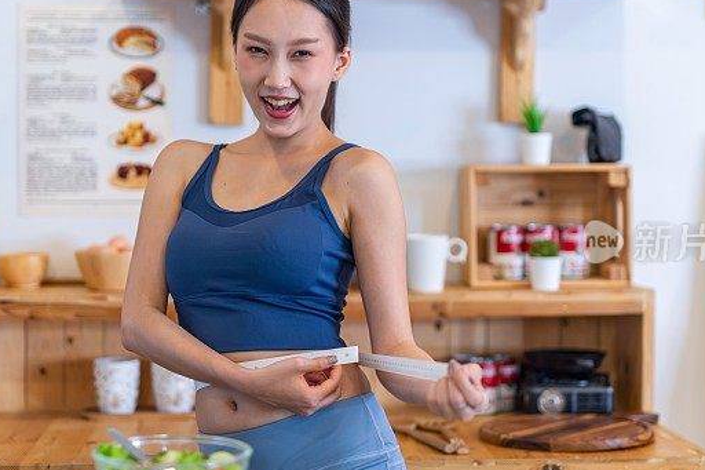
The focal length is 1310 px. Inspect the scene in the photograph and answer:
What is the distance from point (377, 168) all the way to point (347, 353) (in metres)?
0.27

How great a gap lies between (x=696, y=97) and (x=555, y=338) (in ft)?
2.26

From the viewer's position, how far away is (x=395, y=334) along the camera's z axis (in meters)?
1.76

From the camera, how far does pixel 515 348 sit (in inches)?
128

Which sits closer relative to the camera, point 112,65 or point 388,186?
point 388,186

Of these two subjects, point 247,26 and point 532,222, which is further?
point 532,222

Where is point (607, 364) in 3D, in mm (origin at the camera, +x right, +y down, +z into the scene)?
(632, 321, 3256)

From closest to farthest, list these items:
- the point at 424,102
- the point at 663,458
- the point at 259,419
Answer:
the point at 259,419, the point at 663,458, the point at 424,102

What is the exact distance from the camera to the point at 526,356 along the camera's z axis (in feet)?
10.2

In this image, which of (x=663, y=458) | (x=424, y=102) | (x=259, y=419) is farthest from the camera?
(x=424, y=102)

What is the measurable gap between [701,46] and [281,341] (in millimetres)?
1848

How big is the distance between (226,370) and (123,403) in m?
1.38

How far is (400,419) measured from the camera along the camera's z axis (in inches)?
120

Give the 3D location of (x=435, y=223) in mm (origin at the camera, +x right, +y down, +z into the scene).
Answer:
(203, -27, 3210)

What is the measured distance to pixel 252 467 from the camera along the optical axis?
1.76 m

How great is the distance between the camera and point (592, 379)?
307cm

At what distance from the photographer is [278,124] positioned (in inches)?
70.4

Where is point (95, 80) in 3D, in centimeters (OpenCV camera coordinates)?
(-62, -37, 314)

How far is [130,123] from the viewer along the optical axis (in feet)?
10.3

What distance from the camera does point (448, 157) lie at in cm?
321

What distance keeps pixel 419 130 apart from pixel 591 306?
0.59 m

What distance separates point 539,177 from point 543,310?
0.38m

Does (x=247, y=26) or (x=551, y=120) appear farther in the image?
(x=551, y=120)
